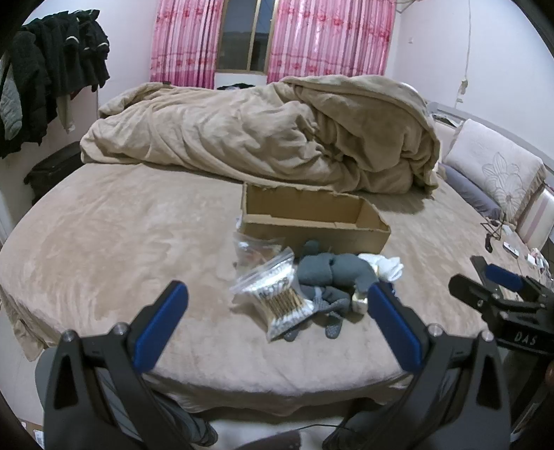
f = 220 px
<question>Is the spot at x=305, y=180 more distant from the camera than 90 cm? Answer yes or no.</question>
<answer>no</answer>
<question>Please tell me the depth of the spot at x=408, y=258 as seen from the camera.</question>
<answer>39.3 cm</answer>
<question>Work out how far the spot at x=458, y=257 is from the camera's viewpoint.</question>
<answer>41.9 cm</answer>
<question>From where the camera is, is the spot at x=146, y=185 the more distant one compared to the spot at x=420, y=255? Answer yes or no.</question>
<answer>yes</answer>
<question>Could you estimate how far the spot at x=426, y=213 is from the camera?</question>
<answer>60.1 cm</answer>
